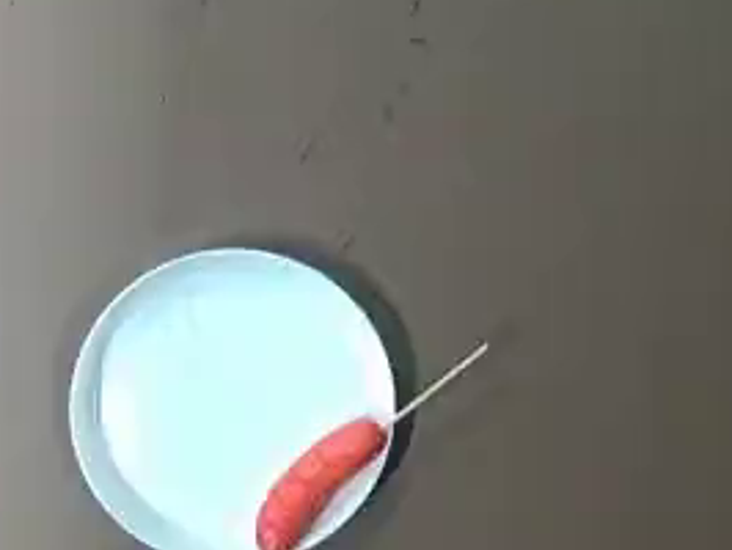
| camera depth of the spot at pixel (348, 12) | 60 cm |
| pixel of the sausage plate | (194, 383) |
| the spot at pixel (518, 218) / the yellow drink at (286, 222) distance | Can't see any yellow drink |
